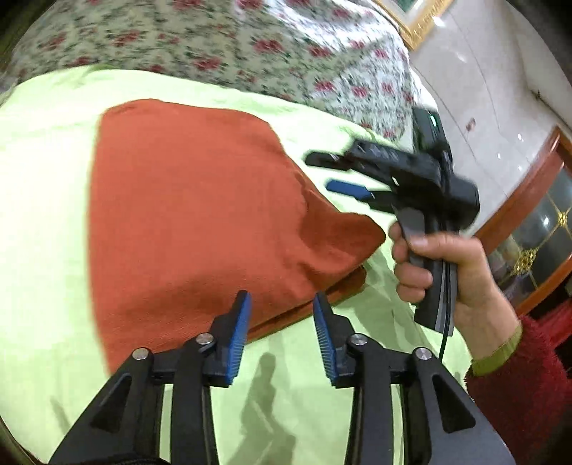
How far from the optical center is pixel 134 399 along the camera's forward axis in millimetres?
43

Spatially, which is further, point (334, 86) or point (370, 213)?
point (334, 86)

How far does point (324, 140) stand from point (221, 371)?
1.538ft

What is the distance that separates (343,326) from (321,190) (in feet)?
0.81

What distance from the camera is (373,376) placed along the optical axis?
57mm

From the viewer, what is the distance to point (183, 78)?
0.31 m

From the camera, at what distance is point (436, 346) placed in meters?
0.21

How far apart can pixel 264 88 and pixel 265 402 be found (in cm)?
51.2

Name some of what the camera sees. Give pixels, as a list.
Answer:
- orange-red knitted garment [193,214]
- light green sheet [46,150]

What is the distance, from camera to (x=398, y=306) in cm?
23.2

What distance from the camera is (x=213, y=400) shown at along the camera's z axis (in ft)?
0.39

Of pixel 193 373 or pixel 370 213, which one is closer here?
pixel 193 373

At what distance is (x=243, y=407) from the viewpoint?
4.87 inches

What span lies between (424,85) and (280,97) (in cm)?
81.5

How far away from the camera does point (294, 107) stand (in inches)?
16.79

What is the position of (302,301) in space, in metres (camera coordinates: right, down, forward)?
(0.018, 0.054, 0.188)

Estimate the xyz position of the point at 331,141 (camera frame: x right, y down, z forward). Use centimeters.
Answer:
(11.0, -22.1, 44.9)

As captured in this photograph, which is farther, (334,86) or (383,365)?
(334,86)
